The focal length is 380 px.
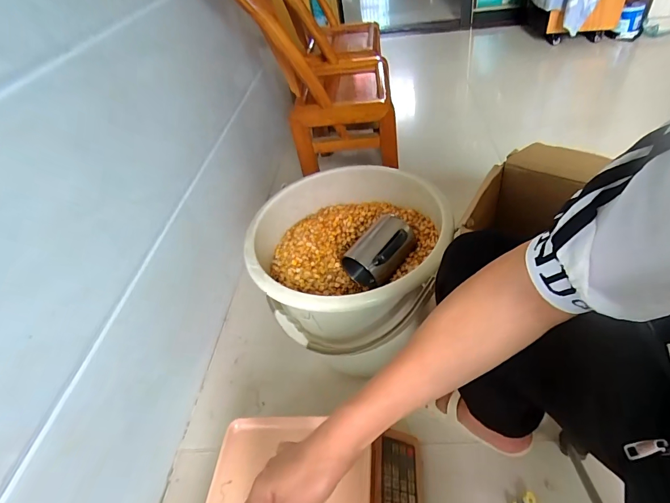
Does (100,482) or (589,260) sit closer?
(589,260)

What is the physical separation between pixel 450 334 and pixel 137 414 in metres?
0.608

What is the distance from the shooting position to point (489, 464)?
62.6 centimetres

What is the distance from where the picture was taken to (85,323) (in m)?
0.550

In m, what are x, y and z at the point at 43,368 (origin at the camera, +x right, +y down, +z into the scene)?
(-0.345, 0.140, 0.500)

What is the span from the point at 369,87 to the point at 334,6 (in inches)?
53.09

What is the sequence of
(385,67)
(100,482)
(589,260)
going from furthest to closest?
(385,67) > (100,482) > (589,260)

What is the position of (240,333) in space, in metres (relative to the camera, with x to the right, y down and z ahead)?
(-0.214, 0.191, 0.911)

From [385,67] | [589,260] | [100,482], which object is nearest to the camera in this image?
[589,260]

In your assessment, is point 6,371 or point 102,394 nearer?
point 6,371

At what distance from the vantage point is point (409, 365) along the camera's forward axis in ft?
1.052

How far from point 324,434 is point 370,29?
4.858ft

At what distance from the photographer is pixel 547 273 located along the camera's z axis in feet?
0.902

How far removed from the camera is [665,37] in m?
1.713

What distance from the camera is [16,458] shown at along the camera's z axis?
0.463 metres

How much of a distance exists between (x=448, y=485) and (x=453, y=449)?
0.055 meters

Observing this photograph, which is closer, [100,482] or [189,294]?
[100,482]

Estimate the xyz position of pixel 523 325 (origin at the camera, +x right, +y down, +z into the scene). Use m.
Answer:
(0.158, 0.061, 0.297)

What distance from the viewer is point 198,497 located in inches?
27.01

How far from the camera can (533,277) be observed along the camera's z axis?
0.286 meters

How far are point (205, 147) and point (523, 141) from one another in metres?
1.915

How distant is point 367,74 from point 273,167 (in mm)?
433

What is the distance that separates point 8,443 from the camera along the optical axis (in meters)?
0.461
